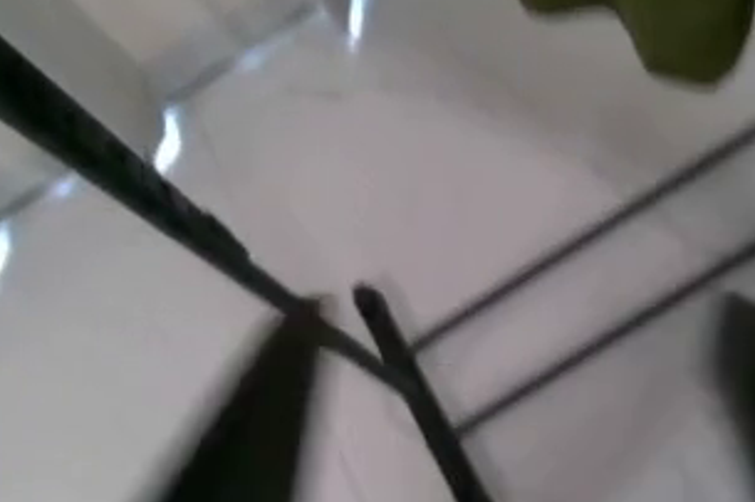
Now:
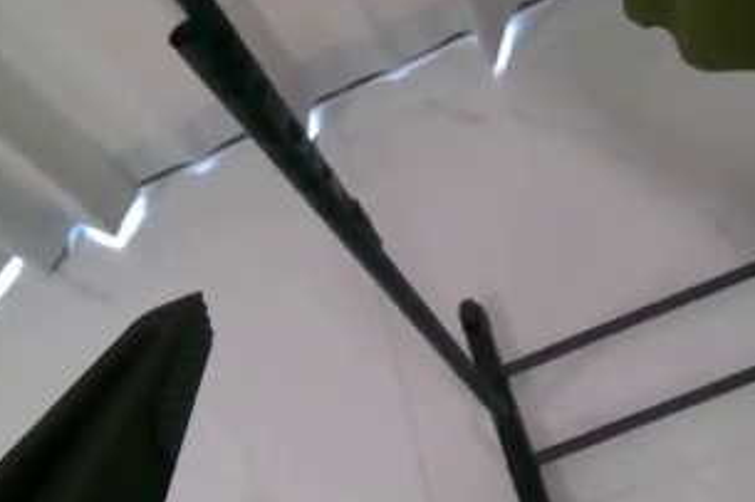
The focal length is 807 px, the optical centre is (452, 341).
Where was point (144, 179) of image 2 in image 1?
[1, 210]
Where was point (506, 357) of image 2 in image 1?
[409, 335]
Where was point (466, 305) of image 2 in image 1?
[360, 290]
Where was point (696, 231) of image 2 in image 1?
[574, 175]
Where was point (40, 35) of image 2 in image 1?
out of view
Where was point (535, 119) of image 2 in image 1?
[398, 87]
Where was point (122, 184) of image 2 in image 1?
out of view
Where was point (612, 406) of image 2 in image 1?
[521, 366]
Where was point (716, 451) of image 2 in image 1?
[627, 392]
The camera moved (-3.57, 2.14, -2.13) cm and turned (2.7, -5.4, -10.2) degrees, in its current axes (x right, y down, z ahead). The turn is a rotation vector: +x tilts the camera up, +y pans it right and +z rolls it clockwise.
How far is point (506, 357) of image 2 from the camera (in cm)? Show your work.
Match in image 1: (409, 335)
Lens distortion: small
Without the rotation = (409, 335) rotated by (-2.7, 5.4, 10.2) degrees = (483, 372)
Disparity in x = 483 - 506 = -23 px
Pixels from centre = 483 - 452 = 31 px
Depth = (focal length * move right - pixels from centre * move ahead) / disparity = (807 * (-3.57) - 31 * (-2.13)) / (-23) = (-2880.99 - (-66.03)) / (-23) = -2814.96 / (-23) = 122.4 cm
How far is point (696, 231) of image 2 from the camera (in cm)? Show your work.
Match in image 1: (574, 175)
Lens distortion: small
Without the rotation = (574, 175) rotated by (-2.7, 5.4, 10.2) degrees = (676, 242)
Disparity in x = 676 - 696 = -20 px
Pixels from centre = 676 - 452 = 224 px
Depth = (focal length * move right - pixels from centre * move ahead) / disparity = (807 * (-3.57) - 224 * (-2.13)) / (-20) = (-2880.99 - (-477.12)) / (-20) = -2403.87 / (-20) = 120.2 cm
